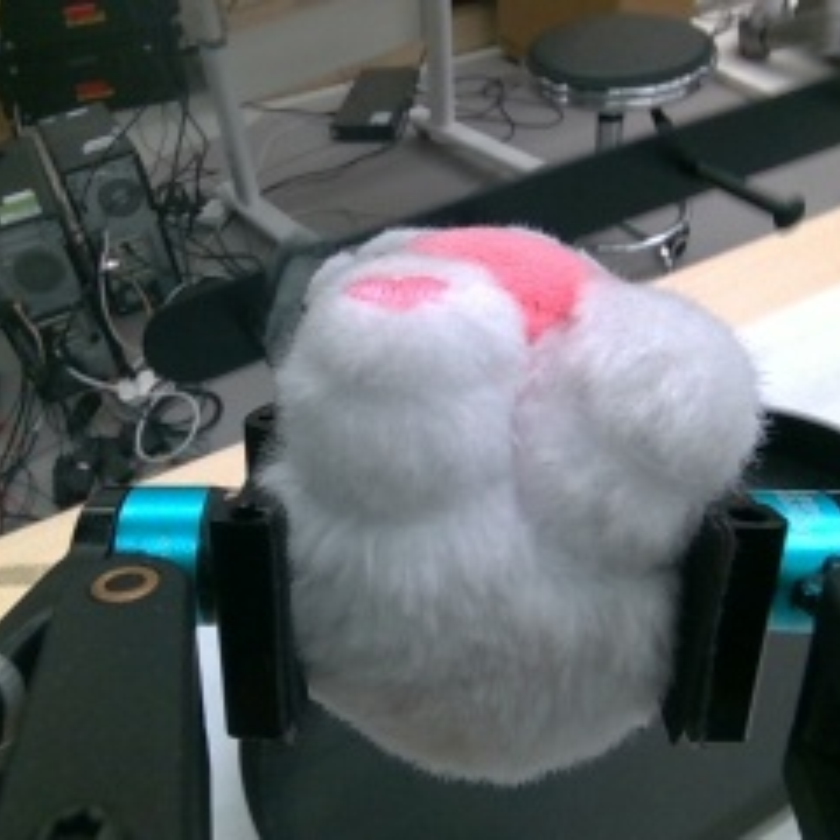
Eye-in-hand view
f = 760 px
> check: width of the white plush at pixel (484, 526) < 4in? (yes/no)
yes
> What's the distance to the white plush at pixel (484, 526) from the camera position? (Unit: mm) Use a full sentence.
From the viewpoint of this photo, the white plush at pixel (484, 526) is 75mm away.
